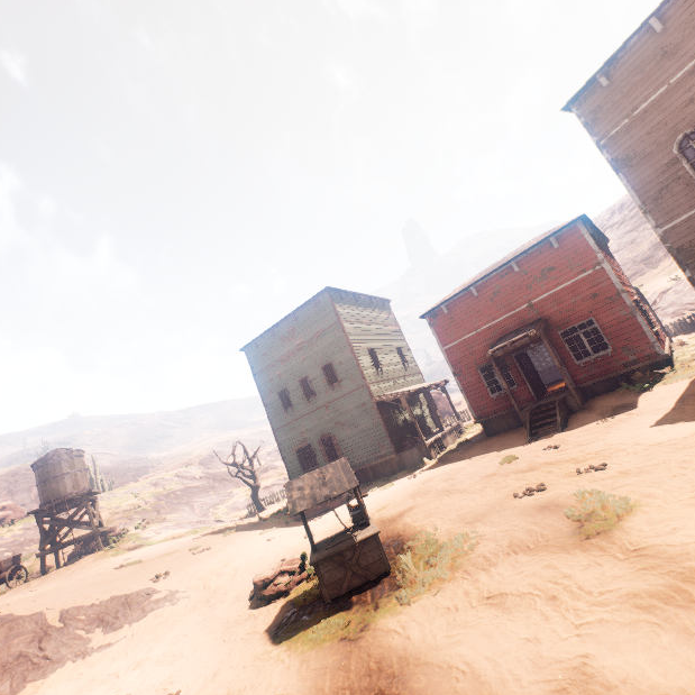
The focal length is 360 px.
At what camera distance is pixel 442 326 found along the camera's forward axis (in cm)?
1886

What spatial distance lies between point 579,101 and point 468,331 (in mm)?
10114

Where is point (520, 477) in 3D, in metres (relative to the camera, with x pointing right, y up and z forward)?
(4.52, -3.41, 9.32)

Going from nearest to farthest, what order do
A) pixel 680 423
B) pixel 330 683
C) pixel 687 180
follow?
pixel 330 683, pixel 680 423, pixel 687 180

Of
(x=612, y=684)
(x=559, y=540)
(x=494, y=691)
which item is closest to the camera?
(x=612, y=684)

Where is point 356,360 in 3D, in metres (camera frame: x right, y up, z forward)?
(0.52, -0.77, 20.28)

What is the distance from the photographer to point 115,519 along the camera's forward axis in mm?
32248

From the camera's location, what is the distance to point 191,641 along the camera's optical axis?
8114 mm

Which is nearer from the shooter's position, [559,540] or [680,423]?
[559,540]

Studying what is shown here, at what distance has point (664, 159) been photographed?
12.1m

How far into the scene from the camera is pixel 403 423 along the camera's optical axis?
21129 mm

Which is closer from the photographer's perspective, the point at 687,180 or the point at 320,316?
the point at 687,180

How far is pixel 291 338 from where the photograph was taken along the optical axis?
22914 mm

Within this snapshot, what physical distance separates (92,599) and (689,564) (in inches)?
592

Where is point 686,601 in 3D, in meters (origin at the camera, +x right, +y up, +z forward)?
(3.32, -2.48, 3.47)

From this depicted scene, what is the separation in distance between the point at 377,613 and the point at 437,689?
2213 mm

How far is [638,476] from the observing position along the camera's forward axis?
6552mm

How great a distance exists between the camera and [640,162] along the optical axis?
41.5 feet

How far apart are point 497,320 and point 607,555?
44.2 ft

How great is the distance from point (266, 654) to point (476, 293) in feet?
51.6

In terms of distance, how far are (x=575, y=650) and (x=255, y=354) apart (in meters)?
23.0

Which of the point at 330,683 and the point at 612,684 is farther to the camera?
the point at 330,683

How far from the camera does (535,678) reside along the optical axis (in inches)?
135
